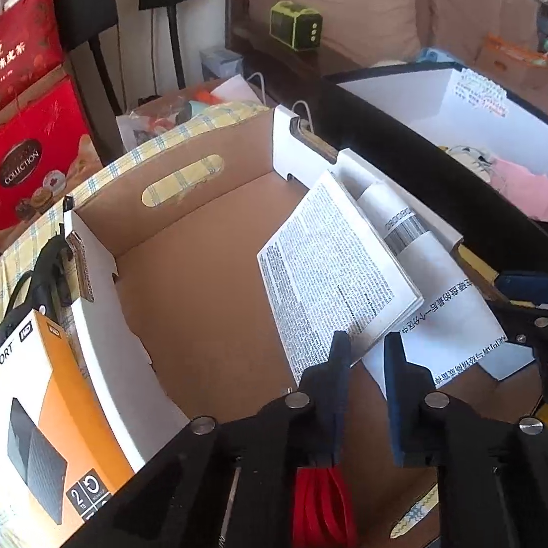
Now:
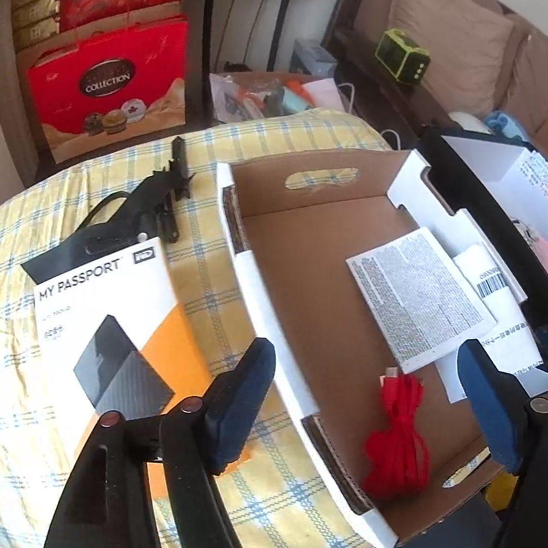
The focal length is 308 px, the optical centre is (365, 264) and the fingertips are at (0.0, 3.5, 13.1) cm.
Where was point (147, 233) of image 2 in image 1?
[44, 305]
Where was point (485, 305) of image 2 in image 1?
[400, 267]
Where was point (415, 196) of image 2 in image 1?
[295, 157]
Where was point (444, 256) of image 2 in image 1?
[348, 207]
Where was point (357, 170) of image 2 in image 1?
[215, 156]
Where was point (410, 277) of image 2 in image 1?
[309, 253]
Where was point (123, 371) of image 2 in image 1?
[32, 448]
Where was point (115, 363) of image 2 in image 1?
[26, 441]
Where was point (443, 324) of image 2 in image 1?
[344, 318]
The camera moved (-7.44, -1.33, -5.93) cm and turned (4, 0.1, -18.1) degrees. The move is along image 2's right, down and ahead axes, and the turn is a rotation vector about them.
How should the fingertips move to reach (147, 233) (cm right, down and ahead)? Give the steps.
Same point in image 1: (44, 305)
Lens distortion: too large to triangulate
Estimated depth ≈ 19.2 cm
Right of the camera ≈ -16.7 cm
Down from the camera ≈ -2.3 cm
Offset = (right, down, depth) - fingertips = (-16.7, -2.3, 19.2) - (0.0, 3.5, 13.1) = (-16.7, -5.8, 6.1) cm
Would closing now pinch that exact spot? no
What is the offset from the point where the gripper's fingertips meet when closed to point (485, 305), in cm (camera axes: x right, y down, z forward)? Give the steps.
Same point in image 1: (400, 267)
Lens distortion: too large to triangulate
Estimated depth ≈ 21.6 cm
Right of the camera ≈ 9.0 cm
Down from the camera ≈ 3.1 cm
Offset = (right, down, depth) - fingertips = (9.0, 3.1, 21.6) - (0.0, 3.5, 13.1) = (9.0, -0.4, 8.5) cm
Would closing now pinch that exact spot? no
